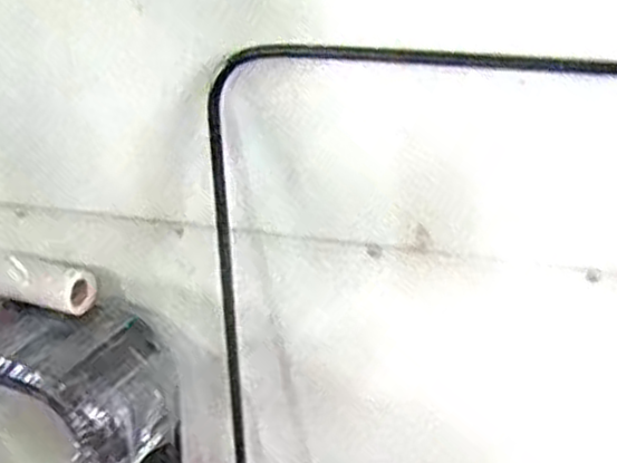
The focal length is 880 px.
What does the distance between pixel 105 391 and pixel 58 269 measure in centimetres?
13.5

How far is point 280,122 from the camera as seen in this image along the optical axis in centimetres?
65.5

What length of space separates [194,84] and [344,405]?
0.351m

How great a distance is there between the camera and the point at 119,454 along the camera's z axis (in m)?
0.765

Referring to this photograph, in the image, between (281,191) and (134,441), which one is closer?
(281,191)

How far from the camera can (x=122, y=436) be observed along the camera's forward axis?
0.764 meters

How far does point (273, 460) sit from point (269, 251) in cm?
27.1

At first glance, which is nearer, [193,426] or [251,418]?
[251,418]

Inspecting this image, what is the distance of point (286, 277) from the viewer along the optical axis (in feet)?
2.408

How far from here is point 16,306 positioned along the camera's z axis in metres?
0.834

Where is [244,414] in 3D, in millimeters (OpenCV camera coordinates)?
(-60, 171, 835)

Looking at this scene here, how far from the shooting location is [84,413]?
2.464 feet

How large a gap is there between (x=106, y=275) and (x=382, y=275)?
0.832 ft

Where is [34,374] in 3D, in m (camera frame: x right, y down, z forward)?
(-0.234, 0.121, 0.757)

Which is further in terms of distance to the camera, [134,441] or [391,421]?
[391,421]

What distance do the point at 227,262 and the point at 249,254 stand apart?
0.021m

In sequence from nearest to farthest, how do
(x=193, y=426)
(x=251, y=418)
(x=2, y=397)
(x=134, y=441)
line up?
(x=134, y=441)
(x=251, y=418)
(x=193, y=426)
(x=2, y=397)

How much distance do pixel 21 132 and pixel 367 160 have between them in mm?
424

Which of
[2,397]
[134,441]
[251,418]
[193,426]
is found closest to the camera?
[134,441]

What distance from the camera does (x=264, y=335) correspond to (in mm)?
781

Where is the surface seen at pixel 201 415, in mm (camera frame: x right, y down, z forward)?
(-111, 190, 923)

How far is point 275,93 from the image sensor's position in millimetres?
639

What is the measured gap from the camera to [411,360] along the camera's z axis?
80.3cm
